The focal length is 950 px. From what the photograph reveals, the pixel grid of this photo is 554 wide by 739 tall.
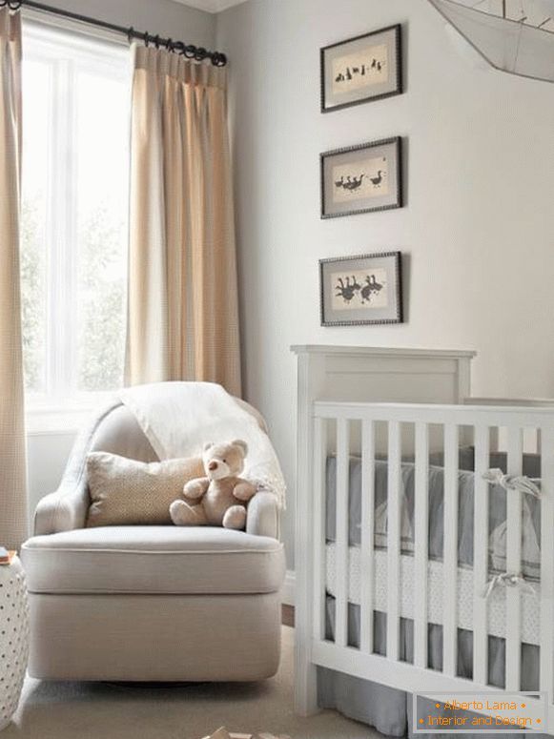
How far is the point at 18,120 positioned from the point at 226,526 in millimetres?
1659

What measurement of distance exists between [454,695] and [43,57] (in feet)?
9.06

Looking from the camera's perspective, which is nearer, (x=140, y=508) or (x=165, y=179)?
(x=140, y=508)

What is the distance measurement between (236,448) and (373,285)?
3.02 ft

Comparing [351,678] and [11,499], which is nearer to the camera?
[351,678]

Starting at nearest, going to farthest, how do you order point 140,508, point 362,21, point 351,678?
point 351,678 → point 140,508 → point 362,21

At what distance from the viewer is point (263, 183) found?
12.9 feet

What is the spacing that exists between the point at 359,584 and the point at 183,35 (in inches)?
102

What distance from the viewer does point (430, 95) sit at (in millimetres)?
3316

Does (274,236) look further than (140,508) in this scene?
Yes

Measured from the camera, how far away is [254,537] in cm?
264

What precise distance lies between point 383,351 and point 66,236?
1.59m

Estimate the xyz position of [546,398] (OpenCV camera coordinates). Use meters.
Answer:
(0.84, 0.09, 2.96)

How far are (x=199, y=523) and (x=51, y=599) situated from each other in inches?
19.4

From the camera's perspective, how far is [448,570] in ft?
7.05

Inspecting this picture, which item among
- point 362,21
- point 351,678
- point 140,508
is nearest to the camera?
point 351,678

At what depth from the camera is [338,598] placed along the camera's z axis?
94.6 inches

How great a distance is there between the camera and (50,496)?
2840 mm

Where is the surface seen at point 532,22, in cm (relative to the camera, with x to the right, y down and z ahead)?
(79, -108, 295)

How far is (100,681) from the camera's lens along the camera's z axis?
8.82 feet

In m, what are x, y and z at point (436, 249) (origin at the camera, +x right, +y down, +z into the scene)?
(0.55, -0.42, 3.31)

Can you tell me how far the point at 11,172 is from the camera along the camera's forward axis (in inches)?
130

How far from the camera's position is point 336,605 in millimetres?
2422
